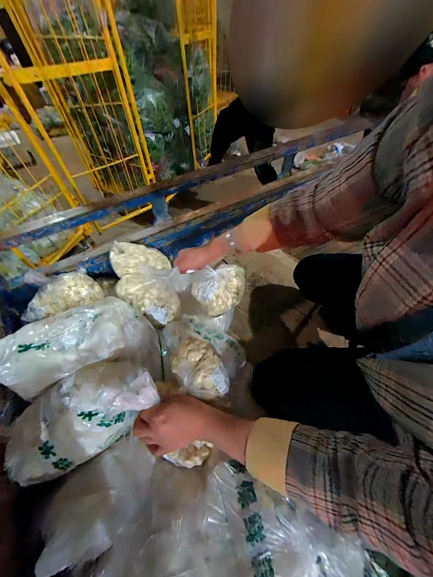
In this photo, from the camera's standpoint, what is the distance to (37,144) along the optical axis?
1.09 meters

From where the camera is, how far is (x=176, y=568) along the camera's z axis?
11.18 inches

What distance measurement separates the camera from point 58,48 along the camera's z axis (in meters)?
1.08

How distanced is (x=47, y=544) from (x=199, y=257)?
51.5 centimetres

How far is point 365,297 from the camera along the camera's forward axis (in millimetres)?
254

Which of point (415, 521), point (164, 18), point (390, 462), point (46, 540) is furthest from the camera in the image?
point (164, 18)

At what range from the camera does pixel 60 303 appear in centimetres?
53.4

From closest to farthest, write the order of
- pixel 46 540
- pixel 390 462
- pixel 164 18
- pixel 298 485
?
pixel 390 462 → pixel 298 485 → pixel 46 540 → pixel 164 18

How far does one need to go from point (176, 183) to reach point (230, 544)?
722 millimetres

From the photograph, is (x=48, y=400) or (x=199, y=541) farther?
(x=48, y=400)

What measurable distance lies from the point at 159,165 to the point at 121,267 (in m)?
1.37

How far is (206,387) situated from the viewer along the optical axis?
0.40 metres

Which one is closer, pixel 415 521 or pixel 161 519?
pixel 415 521

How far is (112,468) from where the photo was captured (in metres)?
0.39

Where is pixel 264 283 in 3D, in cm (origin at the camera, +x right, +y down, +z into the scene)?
(20.1, -2.0, 86.7)

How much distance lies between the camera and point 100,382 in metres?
0.38

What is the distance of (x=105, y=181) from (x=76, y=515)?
2075 millimetres

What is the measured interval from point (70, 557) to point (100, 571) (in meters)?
0.05

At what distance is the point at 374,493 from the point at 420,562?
43 millimetres

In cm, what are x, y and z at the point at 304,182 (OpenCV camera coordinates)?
(34.9, -42.0, 83.0)

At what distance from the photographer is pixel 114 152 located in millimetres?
1526

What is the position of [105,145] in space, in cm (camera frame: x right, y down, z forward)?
(-78.0, -100.6, 146.9)

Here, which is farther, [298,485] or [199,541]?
[199,541]
